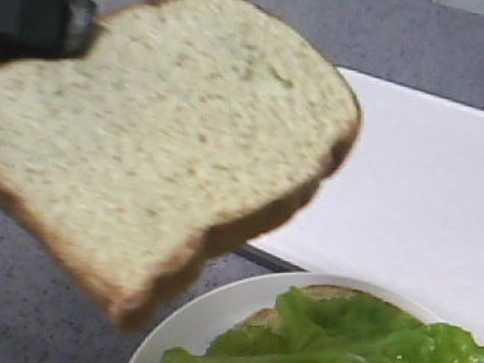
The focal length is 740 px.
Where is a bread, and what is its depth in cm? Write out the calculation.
Position in the image: (149, 153)
Opposite edges: (20, 220), (285, 24)
Size in pixels = √((285 − 20)² + (220 − 24)²) = 330 px
Real size ≈ 12.5 cm
Distance from the camera = focal length × real size / size in pixels = 740 × 12.5 / 330 = 28.0 cm
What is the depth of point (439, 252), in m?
0.466
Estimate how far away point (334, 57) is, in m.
0.679
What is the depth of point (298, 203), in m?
0.270
